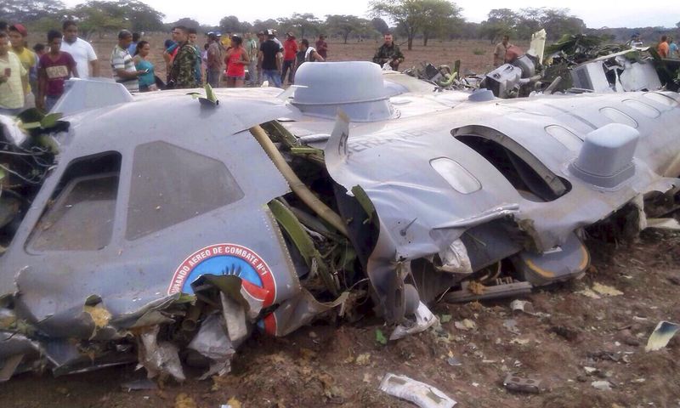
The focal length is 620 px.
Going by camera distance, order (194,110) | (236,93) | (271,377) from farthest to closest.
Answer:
(236,93)
(194,110)
(271,377)

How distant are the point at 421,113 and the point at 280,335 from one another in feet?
12.4

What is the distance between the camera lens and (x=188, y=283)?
3.59m

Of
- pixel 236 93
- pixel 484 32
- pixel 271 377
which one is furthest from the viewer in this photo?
pixel 484 32

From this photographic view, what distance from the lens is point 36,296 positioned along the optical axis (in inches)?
135

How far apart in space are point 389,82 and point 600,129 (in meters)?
3.52

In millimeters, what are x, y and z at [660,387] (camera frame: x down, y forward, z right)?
(1146, 3863, 2007)

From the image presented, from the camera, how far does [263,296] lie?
377 centimetres

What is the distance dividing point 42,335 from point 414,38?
2393 inches

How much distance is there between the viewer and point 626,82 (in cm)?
1032

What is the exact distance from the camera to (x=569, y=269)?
5355 millimetres

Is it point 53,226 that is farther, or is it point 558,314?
point 558,314

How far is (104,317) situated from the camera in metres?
3.34

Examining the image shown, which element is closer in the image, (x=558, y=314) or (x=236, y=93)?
(x=558, y=314)

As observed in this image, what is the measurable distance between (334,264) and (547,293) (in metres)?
2.14

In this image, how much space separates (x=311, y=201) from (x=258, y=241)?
66 centimetres

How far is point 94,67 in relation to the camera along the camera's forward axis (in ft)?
30.2

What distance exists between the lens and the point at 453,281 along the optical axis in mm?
4797

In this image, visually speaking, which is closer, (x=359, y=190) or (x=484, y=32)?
(x=359, y=190)

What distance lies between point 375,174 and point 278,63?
995cm

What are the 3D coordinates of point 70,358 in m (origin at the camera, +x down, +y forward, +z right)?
(0.86, 3.43, -1.50)

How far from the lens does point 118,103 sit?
186 inches

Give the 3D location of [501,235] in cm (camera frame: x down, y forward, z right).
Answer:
(26, 510, 133)
